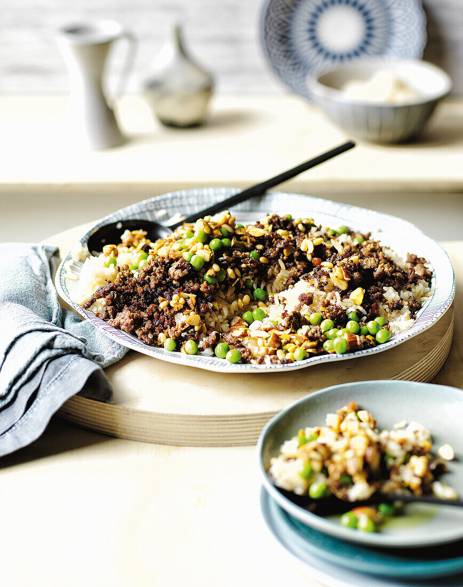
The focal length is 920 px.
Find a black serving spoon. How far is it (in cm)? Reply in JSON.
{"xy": [209, 211], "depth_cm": 86.4}
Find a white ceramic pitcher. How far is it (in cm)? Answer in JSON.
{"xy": [89, 77], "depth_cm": 116.6}
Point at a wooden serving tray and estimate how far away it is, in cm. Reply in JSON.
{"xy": [238, 393], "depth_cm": 69.9}
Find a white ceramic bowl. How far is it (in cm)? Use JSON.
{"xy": [380, 112], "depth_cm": 116.3}
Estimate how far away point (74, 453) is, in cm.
68.5
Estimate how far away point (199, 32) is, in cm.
140.4
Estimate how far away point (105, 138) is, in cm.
124.0
